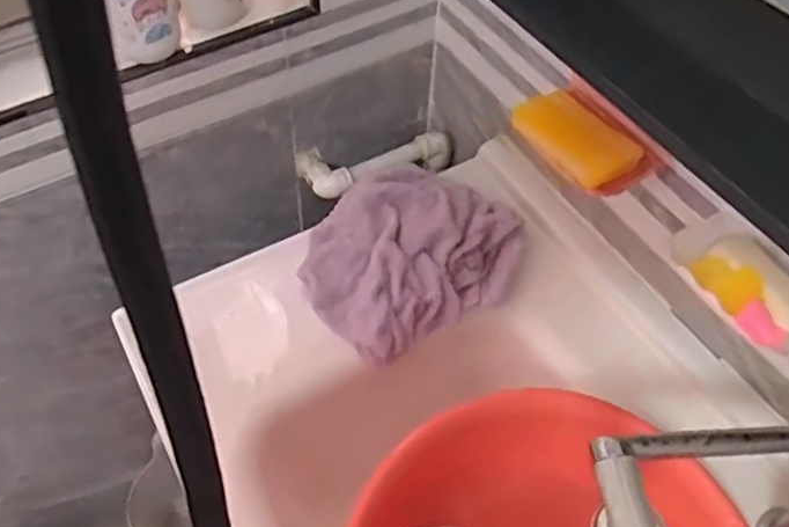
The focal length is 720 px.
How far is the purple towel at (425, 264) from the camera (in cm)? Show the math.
Endpoints: (317, 316), (513, 211)
Actual size: about 24.9 cm
Size in the image = sqrt((513 - 317)^2 + (316 - 211)^2) = 222 px
Depth = focal length * actual size / size in the image = 720 * 24.9 / 222 = 80.8 cm
